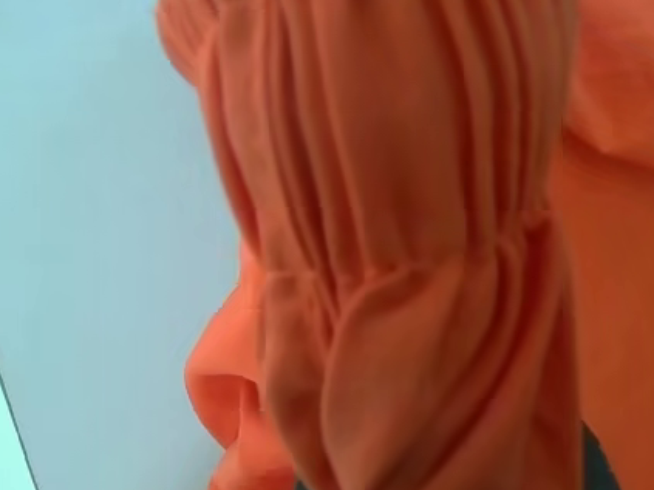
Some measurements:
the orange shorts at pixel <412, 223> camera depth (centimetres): 6.2
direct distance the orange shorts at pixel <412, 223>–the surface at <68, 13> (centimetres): 28.9
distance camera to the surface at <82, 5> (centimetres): 29.5
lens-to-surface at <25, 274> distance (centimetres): 28.0
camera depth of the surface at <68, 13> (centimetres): 29.8
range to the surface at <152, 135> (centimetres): 26.7
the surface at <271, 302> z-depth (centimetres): 6.6
